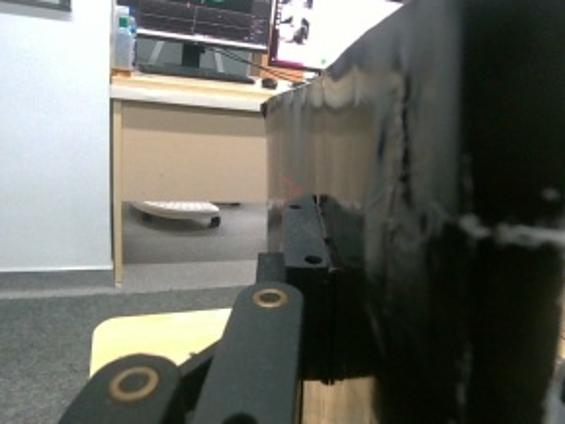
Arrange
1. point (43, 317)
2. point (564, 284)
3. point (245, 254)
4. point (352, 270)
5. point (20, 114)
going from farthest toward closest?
1. point (245, 254)
2. point (43, 317)
3. point (20, 114)
4. point (352, 270)
5. point (564, 284)

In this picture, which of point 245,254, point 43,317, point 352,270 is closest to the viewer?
point 352,270

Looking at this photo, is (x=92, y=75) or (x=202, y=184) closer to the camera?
(x=92, y=75)

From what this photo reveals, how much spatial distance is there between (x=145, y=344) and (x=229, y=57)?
1565mm

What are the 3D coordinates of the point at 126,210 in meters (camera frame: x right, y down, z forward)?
(-0.789, -0.010, 2.133)

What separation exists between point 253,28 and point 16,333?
4.458ft

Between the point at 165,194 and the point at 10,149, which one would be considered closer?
the point at 10,149

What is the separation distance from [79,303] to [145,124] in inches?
25.59

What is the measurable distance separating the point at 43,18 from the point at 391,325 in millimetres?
1404

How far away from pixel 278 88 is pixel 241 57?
11.66 inches

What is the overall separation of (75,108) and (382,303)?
1408 millimetres

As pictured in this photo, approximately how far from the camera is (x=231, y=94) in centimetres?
141.6

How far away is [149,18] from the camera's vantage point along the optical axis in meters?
1.543

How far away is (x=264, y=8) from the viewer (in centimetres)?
166.5

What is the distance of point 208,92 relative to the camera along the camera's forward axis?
1.398 m

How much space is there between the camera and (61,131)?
1.289 meters

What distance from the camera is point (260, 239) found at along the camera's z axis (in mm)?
2026

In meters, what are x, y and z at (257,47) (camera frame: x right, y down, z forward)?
(-0.103, -0.670, 1.714)

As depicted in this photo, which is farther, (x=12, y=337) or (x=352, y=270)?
(x=12, y=337)

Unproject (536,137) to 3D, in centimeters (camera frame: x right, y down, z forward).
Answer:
(2.4, -0.7, 3.9)

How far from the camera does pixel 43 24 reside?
116.5 cm

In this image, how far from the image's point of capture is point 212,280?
164.8 centimetres

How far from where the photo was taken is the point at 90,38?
121.4 cm
